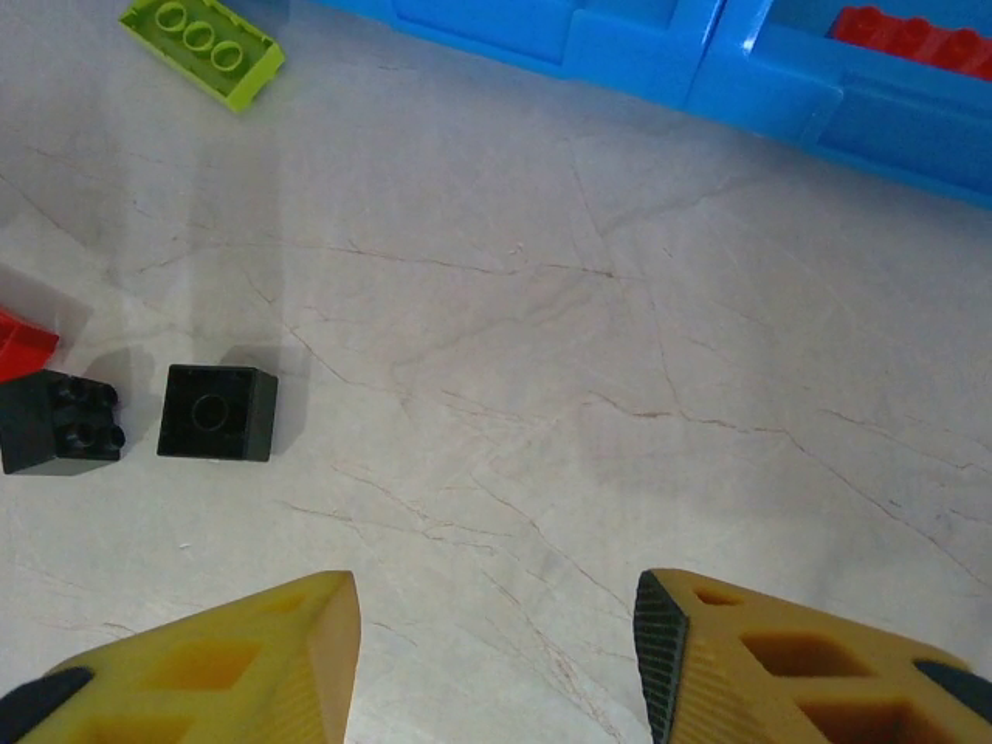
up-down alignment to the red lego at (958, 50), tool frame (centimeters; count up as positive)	8
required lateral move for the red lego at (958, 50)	right
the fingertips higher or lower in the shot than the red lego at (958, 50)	lower
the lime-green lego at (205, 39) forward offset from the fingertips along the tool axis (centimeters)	22
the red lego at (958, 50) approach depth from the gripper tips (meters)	0.17
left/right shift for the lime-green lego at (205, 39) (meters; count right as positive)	-0.12
